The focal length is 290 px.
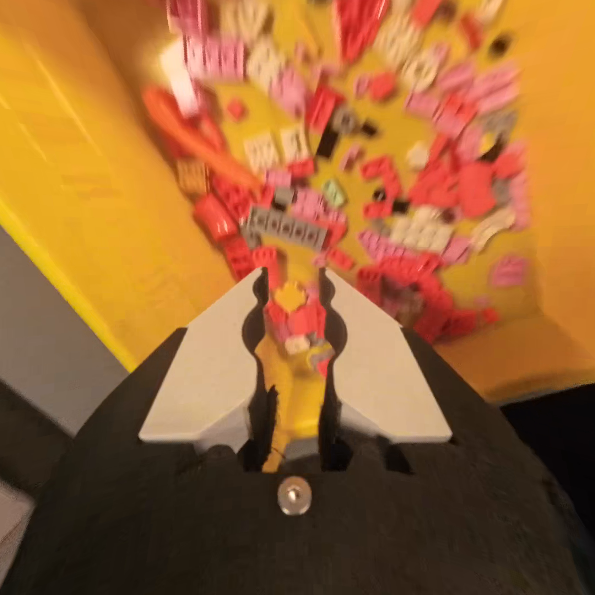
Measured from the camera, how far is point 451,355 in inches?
7.64

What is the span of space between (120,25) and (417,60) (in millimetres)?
151

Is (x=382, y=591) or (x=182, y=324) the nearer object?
(x=382, y=591)

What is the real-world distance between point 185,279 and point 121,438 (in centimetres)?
10.6

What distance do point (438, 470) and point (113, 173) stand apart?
6.54 inches

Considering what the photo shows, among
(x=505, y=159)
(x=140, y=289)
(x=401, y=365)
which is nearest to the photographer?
(x=401, y=365)

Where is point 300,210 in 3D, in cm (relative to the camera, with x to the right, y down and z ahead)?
(0.2, -5.2, 17.3)

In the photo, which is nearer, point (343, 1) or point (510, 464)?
point (510, 464)

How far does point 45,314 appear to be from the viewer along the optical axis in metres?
0.24

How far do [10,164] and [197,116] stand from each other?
89 millimetres

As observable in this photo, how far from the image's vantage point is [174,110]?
0.498 feet

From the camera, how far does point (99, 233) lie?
118 mm

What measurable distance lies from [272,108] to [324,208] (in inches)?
2.33

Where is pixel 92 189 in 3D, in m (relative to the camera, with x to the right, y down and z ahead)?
(-0.087, -0.046, 0.122)

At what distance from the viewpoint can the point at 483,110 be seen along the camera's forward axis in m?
0.14

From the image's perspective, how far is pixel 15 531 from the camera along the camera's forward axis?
5.455 feet

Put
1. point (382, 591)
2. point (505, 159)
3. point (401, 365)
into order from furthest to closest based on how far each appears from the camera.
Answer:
point (505, 159) > point (401, 365) > point (382, 591)

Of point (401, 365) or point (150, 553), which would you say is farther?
point (401, 365)

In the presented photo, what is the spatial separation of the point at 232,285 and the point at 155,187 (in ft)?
0.24

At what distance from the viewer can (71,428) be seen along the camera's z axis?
12.37 inches

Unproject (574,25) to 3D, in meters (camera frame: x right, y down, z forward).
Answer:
(0.102, -0.100, 0.107)

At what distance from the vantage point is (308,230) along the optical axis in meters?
0.18

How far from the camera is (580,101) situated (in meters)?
0.11
